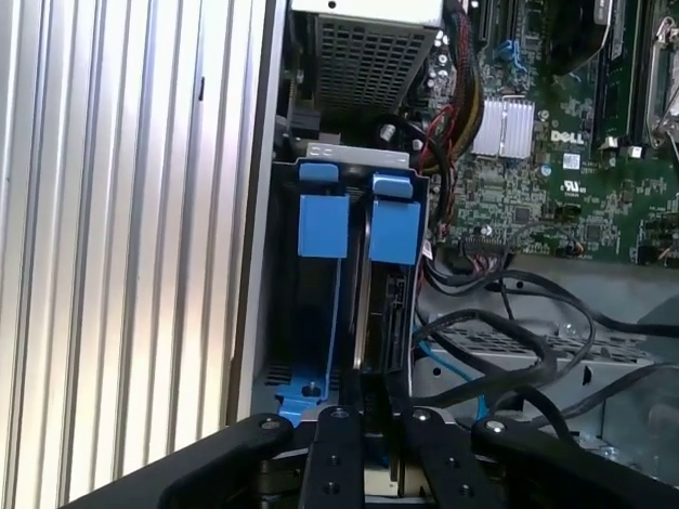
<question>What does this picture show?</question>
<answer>A black gripper reaches into an open Dell computer with blue-tabbed drive bays, a green circuit board and loose black cables, beside a ridged metal surface.</answer>
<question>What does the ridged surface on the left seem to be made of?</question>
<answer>Silvery metal, probably aluminium</answer>
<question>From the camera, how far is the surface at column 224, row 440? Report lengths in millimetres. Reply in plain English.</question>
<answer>About 96 mm.</answer>
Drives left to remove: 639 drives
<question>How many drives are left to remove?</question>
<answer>There are 639 drives left to remove.</answer>
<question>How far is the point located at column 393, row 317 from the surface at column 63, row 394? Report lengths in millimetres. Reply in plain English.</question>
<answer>Estimated: 278 mm.</answer>
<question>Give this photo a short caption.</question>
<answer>Gripper working inside an open computer</answer>
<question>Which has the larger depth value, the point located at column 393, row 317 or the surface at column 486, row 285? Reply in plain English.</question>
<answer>The surface at column 486, row 285 lies farther out.</answer>
